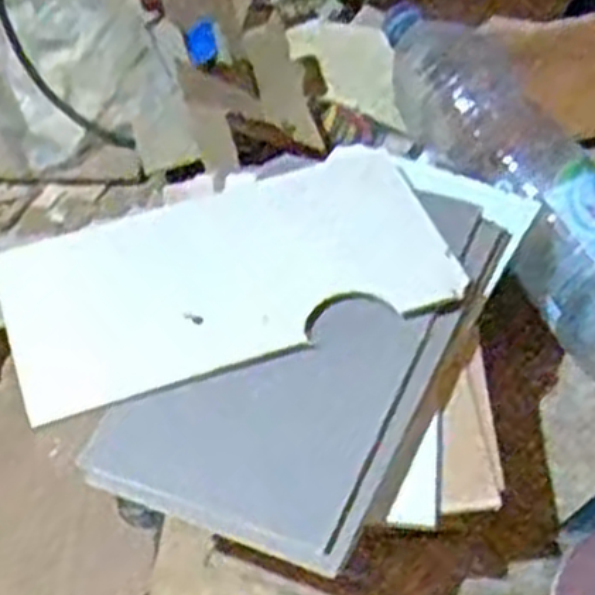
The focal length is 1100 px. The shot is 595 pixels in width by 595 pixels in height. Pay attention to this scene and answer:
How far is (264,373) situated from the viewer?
1.876 ft

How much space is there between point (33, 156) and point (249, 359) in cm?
36.9

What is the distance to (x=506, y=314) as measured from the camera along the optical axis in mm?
700

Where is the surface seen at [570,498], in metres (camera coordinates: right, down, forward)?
(0.166, 0.122, 0.661)

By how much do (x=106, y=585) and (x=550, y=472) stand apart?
0.281 m

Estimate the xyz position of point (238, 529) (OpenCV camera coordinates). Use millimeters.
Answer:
(-29, 112, 522)

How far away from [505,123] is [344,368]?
0.285 meters

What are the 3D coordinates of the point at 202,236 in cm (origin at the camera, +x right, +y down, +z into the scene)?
(-5.6, -3.5, 65.1)

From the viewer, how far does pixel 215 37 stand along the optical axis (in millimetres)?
848

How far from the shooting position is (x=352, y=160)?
2.264ft

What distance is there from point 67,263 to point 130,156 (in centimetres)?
25.1

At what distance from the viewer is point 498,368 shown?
0.684 meters

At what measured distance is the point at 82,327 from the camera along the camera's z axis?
1.988 feet

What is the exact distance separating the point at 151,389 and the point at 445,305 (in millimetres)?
163

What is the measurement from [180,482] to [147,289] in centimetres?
13.3

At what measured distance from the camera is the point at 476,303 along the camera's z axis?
2.029 feet

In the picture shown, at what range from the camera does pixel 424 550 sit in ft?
2.086

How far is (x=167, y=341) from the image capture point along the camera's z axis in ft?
1.966
